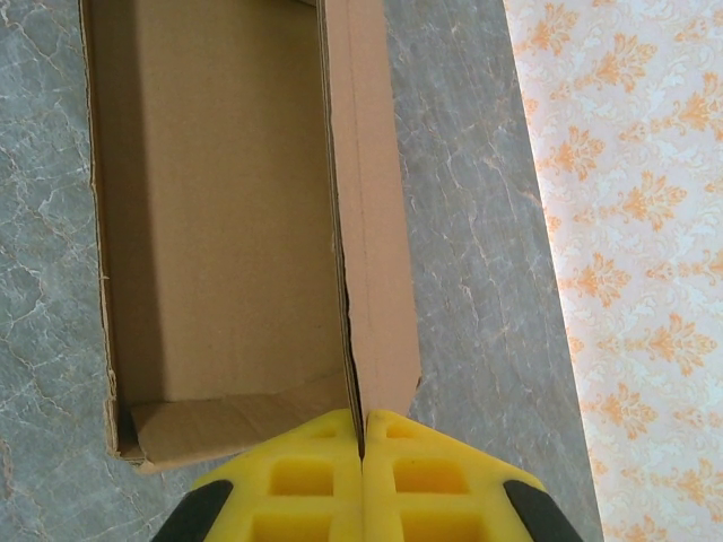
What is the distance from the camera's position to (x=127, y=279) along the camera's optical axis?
0.233 m

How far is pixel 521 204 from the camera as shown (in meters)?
0.468

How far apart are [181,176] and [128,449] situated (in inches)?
5.77

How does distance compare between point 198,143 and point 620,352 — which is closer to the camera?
point 198,143

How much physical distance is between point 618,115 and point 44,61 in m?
0.481

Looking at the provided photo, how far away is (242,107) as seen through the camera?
27.8cm

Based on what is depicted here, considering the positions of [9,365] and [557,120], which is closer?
[9,365]

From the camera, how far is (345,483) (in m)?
0.064

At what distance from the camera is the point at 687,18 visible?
39.8cm

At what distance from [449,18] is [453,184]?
0.574 feet

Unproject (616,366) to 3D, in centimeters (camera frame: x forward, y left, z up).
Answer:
(47.5, -27.1, -10.8)

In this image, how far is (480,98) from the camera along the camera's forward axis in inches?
17.71

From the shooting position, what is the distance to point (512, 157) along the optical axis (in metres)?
0.470

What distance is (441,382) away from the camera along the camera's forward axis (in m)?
0.361

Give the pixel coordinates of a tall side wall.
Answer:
(373,226)

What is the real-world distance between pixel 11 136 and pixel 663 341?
1.771 ft

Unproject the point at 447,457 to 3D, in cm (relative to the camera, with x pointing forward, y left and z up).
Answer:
(7.1, -1.3, -3.1)

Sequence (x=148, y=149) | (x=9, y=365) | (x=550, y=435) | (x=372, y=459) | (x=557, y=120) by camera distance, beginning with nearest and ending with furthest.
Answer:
(x=372, y=459) → (x=9, y=365) → (x=148, y=149) → (x=550, y=435) → (x=557, y=120)
